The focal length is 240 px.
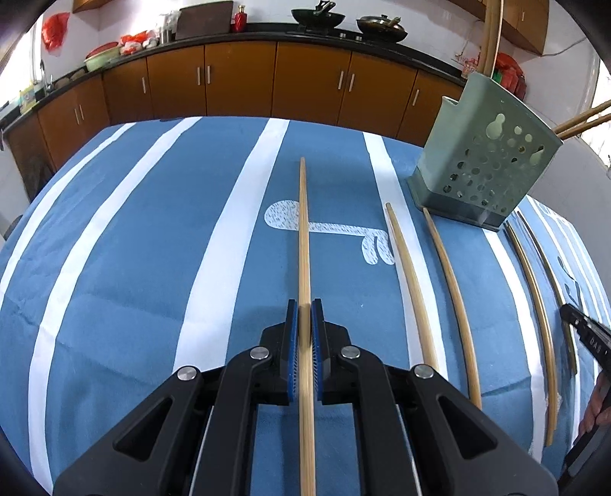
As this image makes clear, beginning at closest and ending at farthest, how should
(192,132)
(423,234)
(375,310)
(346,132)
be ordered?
(375,310) → (423,234) → (192,132) → (346,132)

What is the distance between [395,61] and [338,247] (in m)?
1.277

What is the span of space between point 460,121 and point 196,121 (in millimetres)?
315

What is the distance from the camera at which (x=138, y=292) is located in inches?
4.69

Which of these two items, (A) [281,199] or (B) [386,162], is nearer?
(A) [281,199]

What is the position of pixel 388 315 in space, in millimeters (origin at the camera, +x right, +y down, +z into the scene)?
(51, 41, 134)

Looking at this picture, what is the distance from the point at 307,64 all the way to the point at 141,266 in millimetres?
1224

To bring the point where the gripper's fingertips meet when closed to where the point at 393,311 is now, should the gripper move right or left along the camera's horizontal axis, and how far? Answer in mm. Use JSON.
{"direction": "right", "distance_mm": 55}

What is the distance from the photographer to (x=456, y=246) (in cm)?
18.2

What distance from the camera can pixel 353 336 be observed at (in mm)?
123

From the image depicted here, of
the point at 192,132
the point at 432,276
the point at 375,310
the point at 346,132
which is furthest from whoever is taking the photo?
the point at 346,132

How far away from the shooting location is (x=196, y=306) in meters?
0.122

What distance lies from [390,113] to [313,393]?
1.404 m

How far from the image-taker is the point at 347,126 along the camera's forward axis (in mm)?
1204

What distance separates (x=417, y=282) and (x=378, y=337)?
0.051m

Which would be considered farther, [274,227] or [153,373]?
[274,227]

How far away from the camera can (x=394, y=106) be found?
3.558 ft

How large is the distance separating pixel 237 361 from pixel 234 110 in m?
1.358

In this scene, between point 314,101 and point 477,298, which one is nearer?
point 477,298

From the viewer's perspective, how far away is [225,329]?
0.382 ft

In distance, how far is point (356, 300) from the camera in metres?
0.138

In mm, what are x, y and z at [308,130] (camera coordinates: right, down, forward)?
(4, -151, 277)

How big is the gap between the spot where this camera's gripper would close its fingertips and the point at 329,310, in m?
0.014

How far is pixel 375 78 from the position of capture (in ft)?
3.159

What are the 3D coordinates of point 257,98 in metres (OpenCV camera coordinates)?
(-0.254, -0.798, 1.062)

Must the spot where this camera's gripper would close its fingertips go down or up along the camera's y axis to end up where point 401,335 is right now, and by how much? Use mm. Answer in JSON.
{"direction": "down", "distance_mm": 18}

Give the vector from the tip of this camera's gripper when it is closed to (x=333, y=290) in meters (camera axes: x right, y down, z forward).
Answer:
(0.018, -0.009, 0.011)
